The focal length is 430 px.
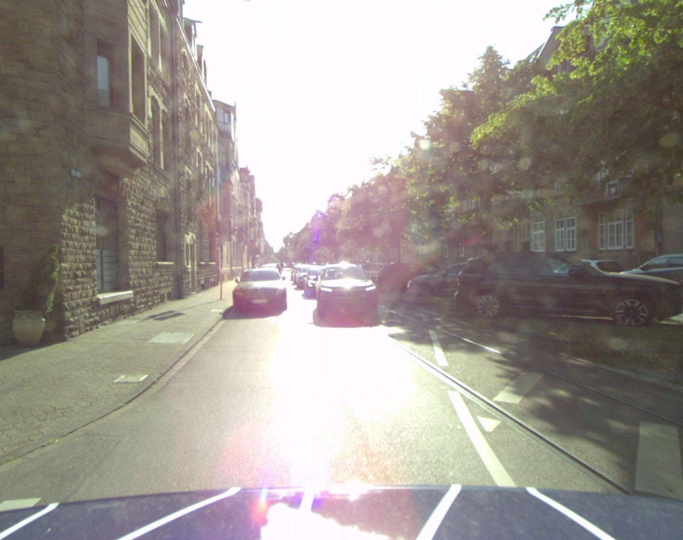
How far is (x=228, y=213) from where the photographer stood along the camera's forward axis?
112 ft

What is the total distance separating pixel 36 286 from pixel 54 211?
151 centimetres

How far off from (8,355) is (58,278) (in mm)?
1602

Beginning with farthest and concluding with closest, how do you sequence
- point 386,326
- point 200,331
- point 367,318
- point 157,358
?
point 367,318, point 386,326, point 200,331, point 157,358

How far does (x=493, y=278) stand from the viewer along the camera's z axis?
1090 cm

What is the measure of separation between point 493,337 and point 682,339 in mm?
3078

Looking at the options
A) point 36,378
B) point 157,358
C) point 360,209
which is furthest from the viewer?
point 360,209

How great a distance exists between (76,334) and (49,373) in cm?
232

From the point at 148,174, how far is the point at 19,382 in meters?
9.51

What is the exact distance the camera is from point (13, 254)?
747cm

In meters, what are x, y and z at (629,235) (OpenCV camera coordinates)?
(14.26, -1.70, 22.57)

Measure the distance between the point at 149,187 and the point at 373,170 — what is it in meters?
12.6

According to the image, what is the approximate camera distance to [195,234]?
20633mm

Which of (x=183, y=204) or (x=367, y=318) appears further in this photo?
(x=183, y=204)

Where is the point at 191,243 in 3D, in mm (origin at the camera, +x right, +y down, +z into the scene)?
(-7187, -1270, 19779)

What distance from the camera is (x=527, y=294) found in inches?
408

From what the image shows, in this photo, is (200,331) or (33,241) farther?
(200,331)

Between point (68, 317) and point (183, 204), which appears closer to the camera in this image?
point (68, 317)

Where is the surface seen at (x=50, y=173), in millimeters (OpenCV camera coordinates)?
(-5574, -1832, 7776)

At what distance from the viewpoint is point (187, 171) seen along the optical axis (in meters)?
19.2

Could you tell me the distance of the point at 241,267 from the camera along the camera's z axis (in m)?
48.8

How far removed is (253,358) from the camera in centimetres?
766

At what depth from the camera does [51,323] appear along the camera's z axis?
25.6 feet
